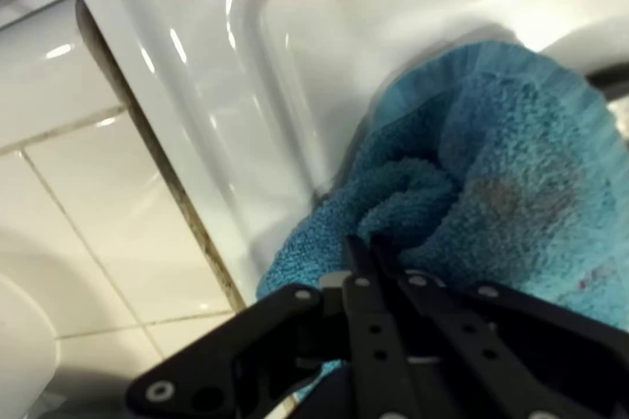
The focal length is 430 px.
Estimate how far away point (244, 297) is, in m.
0.22
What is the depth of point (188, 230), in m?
0.20
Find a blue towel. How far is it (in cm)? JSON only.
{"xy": [525, 192], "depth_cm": 12.7}
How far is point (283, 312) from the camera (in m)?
0.11
